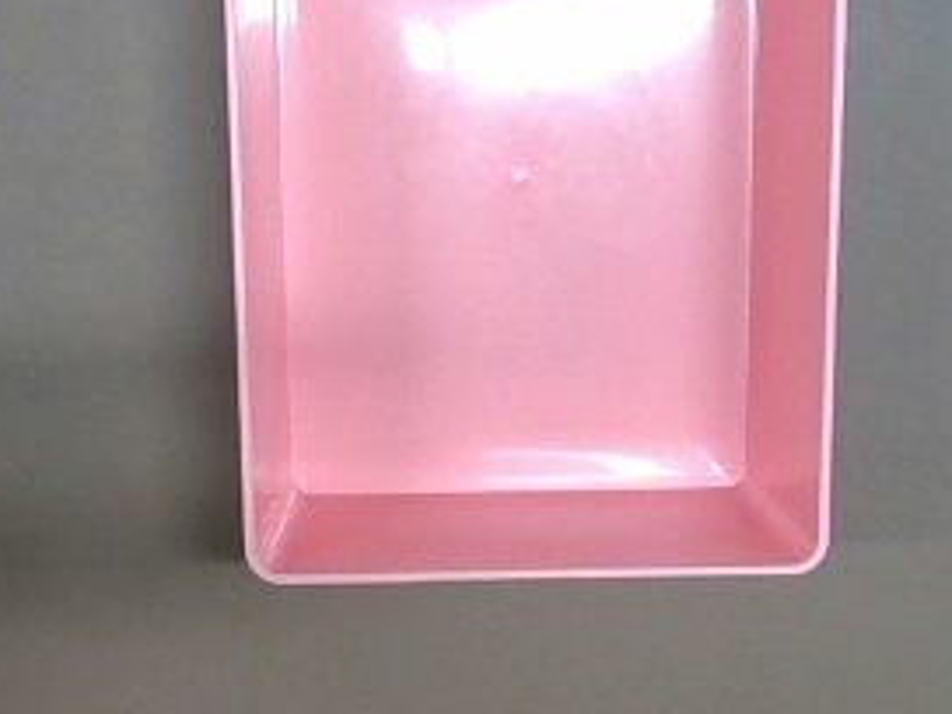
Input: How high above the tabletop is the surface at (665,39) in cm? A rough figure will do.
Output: Around 0cm.
